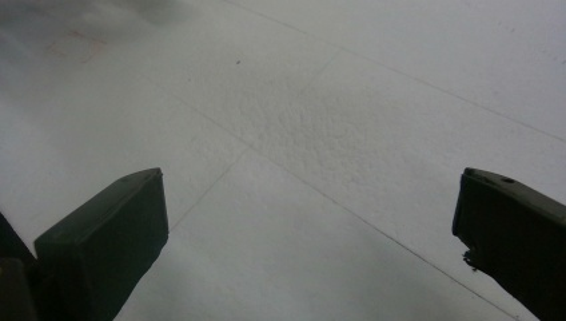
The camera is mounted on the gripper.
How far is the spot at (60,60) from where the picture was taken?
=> Somewhere near 8.4 in.
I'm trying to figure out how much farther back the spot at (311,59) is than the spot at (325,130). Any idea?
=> That's about 1.1 in.
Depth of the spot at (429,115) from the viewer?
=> That's 6.3 in.
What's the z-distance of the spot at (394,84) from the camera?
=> About 6.8 in from the camera.
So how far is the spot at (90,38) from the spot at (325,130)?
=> roughly 7.9 in
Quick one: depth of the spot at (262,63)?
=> Approximately 7.6 in.
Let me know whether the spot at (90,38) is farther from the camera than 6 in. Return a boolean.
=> True
